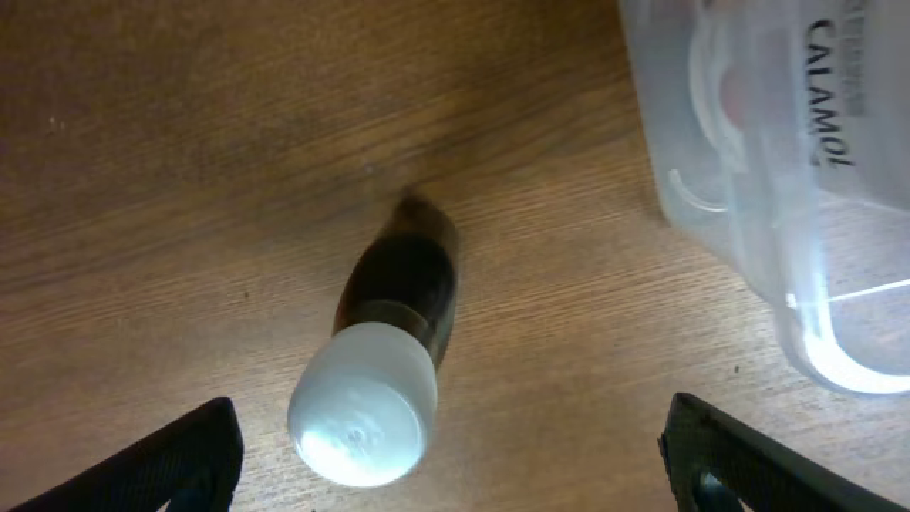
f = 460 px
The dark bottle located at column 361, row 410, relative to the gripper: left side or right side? left
